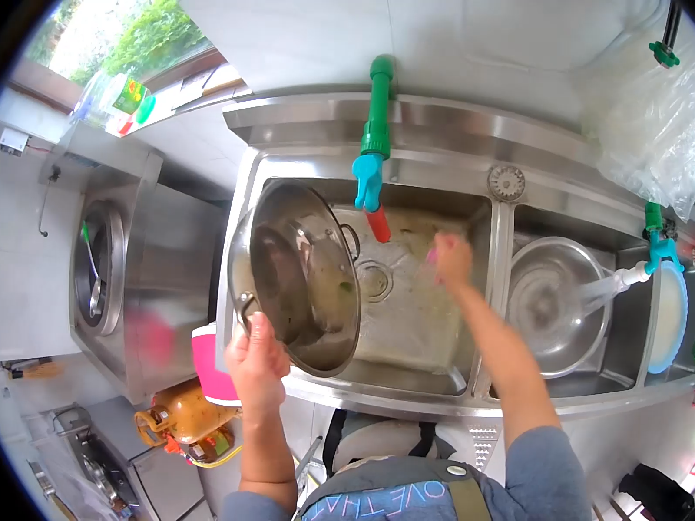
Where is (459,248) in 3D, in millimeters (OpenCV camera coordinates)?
(187, -20, 422)

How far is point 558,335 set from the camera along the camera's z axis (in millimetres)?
551

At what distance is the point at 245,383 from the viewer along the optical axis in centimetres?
23.6

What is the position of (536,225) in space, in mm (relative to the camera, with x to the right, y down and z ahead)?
(504, -99, 578)

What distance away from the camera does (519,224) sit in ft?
1.98

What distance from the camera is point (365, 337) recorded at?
2.308 ft

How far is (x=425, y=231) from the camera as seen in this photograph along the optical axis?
681 mm

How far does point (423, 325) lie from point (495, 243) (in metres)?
0.29

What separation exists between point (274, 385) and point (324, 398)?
304 mm

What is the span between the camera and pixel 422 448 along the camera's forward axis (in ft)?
1.22

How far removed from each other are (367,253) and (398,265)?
8.8 centimetres

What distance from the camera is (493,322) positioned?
1.159 ft

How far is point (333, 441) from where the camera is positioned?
0.50m

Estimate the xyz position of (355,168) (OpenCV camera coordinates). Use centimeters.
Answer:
(0.8, -10.2, 28.4)

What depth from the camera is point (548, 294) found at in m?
0.58
